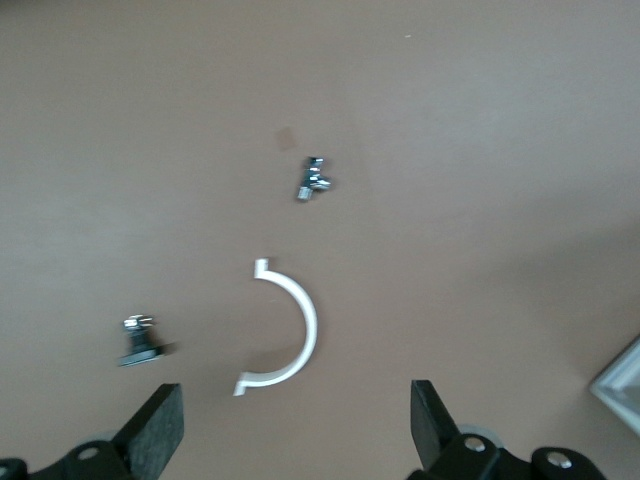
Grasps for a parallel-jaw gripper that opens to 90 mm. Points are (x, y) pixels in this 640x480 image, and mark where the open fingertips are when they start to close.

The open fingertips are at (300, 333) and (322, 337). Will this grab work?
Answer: Yes

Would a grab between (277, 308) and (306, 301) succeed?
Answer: No

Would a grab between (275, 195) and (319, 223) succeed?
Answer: No

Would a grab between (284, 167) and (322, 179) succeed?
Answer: No

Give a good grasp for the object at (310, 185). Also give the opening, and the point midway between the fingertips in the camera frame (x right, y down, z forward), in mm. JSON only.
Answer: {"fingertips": [[297, 174], [335, 187]], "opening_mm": 54, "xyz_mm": [-8, -86, 526]}

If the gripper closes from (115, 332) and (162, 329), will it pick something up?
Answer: Yes

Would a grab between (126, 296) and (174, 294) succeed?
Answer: No

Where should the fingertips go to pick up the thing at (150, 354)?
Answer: [[115, 350], [172, 345]]

